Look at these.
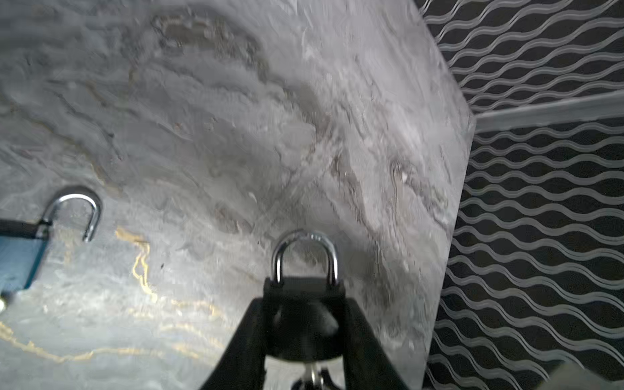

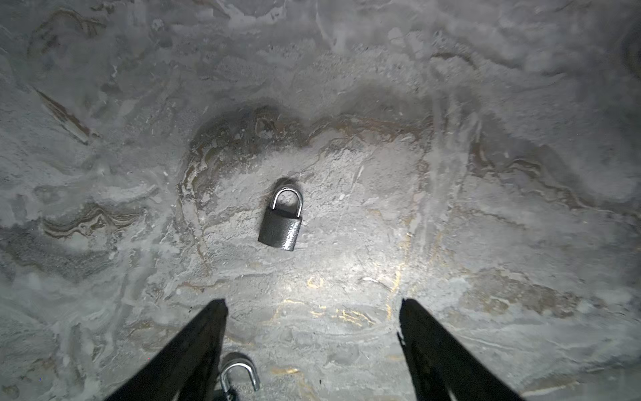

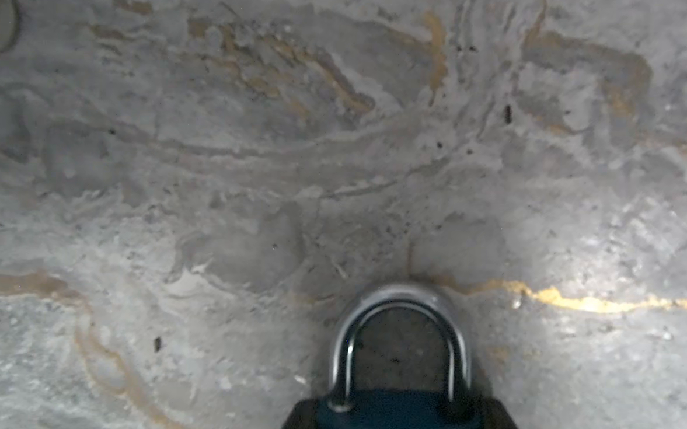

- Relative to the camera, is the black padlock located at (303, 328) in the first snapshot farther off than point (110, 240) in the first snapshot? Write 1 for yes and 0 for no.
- 0
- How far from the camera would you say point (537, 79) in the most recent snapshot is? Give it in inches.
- About 2.9 inches from the camera.
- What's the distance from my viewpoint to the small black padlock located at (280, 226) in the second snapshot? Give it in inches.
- The small black padlock located at (280, 226) in the second snapshot sits about 7.4 inches away.
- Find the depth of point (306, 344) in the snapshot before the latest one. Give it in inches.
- Roughly 8.5 inches from the viewpoint.
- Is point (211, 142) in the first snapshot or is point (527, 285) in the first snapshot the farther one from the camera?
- Point (527, 285) in the first snapshot, by depth.
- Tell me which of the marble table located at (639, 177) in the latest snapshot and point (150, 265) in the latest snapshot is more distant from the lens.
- Point (150, 265) in the latest snapshot is the more distant one.
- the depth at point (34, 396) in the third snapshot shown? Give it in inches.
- Maybe 4.8 inches.
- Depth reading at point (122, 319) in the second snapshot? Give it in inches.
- Point (122, 319) in the second snapshot sits about 8.0 inches away.
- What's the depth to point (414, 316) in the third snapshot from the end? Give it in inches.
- Maybe 21.0 inches.
